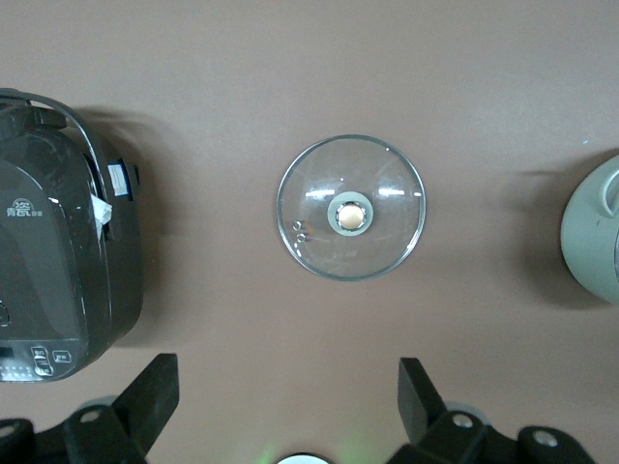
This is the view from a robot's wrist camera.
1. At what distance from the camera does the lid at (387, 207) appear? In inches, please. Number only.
24.0
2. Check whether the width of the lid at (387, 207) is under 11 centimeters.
no
